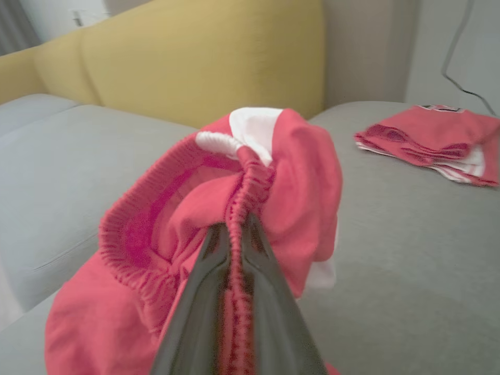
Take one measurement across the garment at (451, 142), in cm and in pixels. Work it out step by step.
Physical size ≈ 17.5 cm
Edge pixels: (378, 122), (498, 156)
Size in pixels = √((498 − 378)² + (156 − 122)²) = 125 px
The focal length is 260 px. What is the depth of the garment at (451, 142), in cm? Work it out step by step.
Depth = focal length × physical size / size in pixels = 260 × 17.5 / 125 = 36.4 cm
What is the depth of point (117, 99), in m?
1.175
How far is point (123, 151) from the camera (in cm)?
64.6
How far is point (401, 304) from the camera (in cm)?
22.1
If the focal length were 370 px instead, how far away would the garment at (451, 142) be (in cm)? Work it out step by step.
Depth = focal length × physical size / size in pixels = 370 × 17.5 / 125 = 51.8 cm
